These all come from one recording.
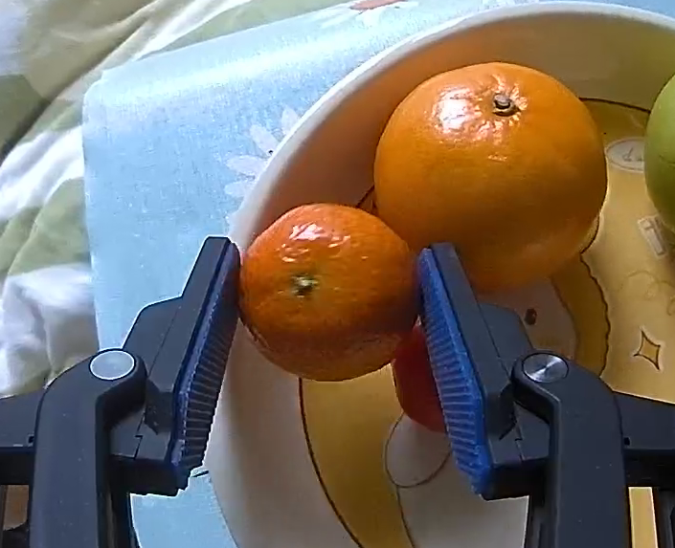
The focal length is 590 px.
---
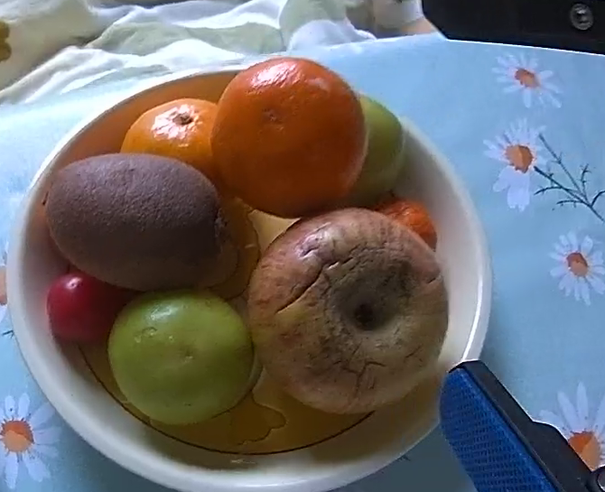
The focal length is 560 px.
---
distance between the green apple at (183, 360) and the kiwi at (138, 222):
4.8cm.
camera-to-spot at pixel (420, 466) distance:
21.6cm.
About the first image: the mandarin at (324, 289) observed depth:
10.0cm.
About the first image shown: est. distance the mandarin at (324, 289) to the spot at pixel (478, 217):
4.1cm.
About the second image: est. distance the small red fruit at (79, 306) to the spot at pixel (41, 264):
3.0cm.
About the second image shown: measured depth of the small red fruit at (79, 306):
19.7cm.
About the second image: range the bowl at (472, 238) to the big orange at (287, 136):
9.9cm.
